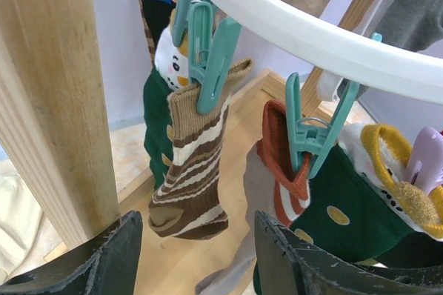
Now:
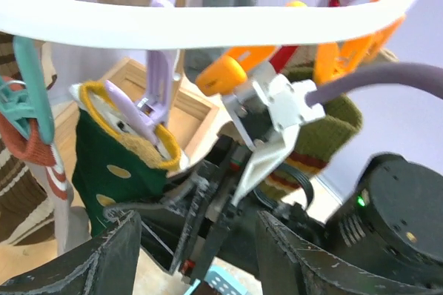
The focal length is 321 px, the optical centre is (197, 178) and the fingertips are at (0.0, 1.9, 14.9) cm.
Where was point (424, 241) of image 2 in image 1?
out of view
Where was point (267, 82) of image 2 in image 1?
out of view
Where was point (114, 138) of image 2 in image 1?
[375, 183]
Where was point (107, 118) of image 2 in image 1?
[384, 163]
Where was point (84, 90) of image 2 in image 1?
[376, 131]
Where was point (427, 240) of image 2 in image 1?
out of view
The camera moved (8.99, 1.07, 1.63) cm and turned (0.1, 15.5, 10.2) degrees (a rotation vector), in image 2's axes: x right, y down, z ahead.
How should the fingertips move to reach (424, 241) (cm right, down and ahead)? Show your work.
In image 1: out of view, so can't triangulate
Depth by eye ≈ 14.1 cm
Right of the camera = (x − centre x) × depth ÷ focal length = (424 − 197) × 14.1 ÷ 321 = 10.0 cm
Down from the camera = (y − centre y) × depth ÷ focal length = (241 − 178) × 14.1 ÷ 321 = 2.8 cm
From the fingertips = (right, down, depth) − fingertips = (10.0, 2.8, 14.1) − (0.0, 1.9, 14.9) = (10.0, 0.9, -0.8) cm
Between the fingers? no
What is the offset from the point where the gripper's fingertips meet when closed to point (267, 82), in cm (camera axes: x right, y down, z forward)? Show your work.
In image 1: out of view, so can't triangulate
Depth by eye ≈ 16.4 cm
Right of the camera = (x − centre x) × depth ÷ focal length = (267 − 197) × 16.4 ÷ 321 = 3.6 cm
Down from the camera = (y − centre y) × depth ÷ focal length = (82 − 178) × 16.4 ÷ 321 = -4.9 cm
From the fingertips = (right, down, depth) − fingertips = (3.6, -4.9, 16.4) − (0.0, 1.9, 14.9) = (3.6, -6.8, 1.5) cm
Between the fingers? no
